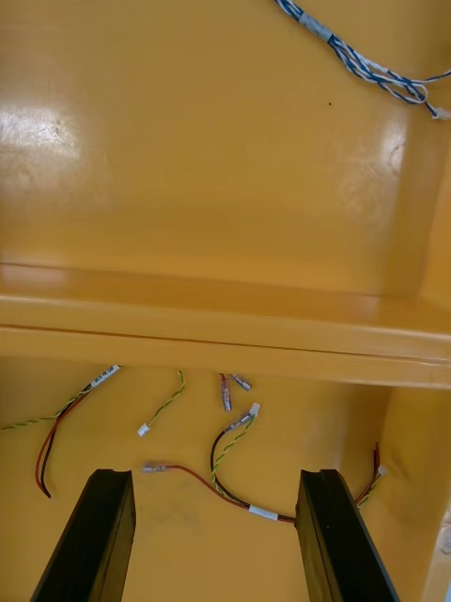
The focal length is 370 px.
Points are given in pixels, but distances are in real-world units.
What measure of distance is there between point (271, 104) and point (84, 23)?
0.379 ft

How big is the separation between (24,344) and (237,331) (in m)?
0.104

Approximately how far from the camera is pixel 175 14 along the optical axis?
0.207 metres

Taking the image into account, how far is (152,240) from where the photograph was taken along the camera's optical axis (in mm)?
234

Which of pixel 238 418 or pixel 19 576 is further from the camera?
pixel 19 576

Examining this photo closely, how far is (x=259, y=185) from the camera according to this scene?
228 millimetres

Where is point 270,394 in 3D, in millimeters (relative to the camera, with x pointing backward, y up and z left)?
(-255, -64, -36)

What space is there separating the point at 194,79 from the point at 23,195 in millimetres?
125

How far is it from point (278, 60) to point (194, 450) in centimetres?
25.5

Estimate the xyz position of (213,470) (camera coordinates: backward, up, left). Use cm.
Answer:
(-26.3, -12.1, 0.3)

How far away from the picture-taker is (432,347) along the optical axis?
18.3 centimetres

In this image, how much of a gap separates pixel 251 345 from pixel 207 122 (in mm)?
135

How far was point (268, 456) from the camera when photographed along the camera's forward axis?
0.264 metres

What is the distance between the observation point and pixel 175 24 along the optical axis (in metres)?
0.208

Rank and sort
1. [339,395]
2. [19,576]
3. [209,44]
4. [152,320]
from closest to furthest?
[152,320], [209,44], [339,395], [19,576]

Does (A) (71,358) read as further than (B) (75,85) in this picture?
No

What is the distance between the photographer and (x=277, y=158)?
0.224m

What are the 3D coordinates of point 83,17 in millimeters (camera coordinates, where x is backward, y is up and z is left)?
(-207, 160, 76)

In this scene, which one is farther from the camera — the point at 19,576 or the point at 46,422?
the point at 19,576

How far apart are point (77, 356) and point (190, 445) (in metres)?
0.121

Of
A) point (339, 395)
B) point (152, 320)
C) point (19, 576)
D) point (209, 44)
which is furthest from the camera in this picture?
point (19, 576)

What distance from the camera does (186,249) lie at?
0.236m

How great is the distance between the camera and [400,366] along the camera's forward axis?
184 millimetres
